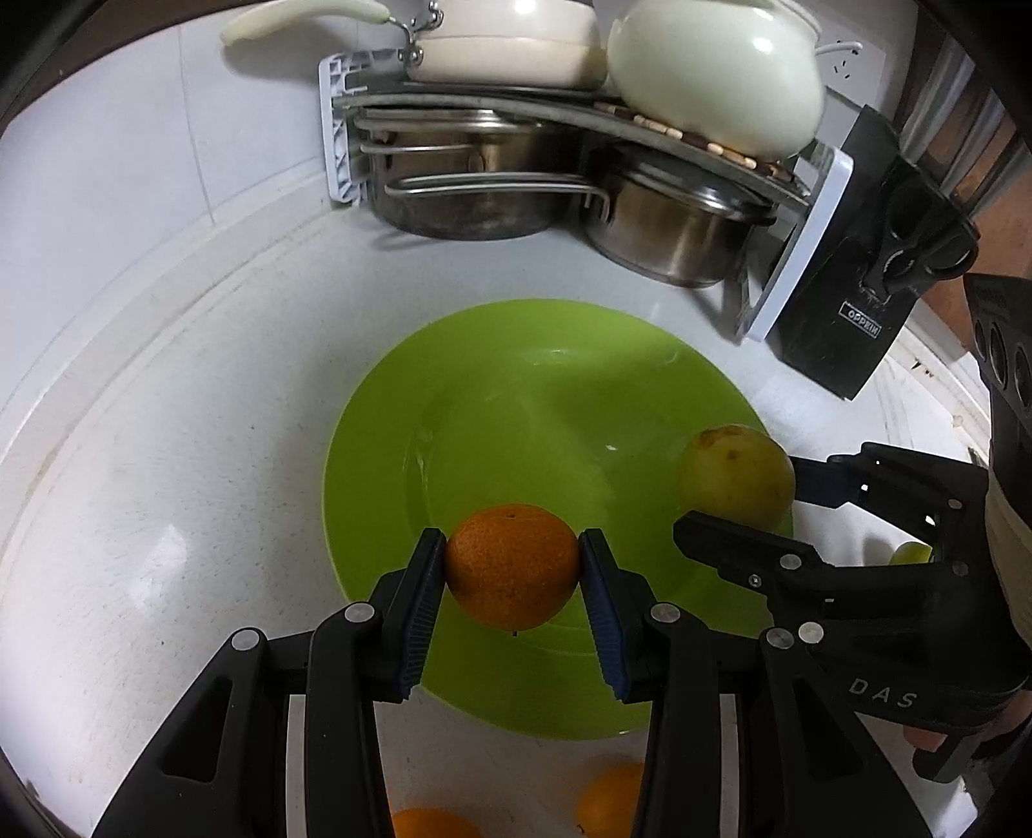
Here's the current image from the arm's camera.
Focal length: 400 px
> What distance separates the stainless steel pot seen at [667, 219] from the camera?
about 0.250 meters
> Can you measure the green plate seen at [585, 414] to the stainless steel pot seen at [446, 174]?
about 0.189 meters
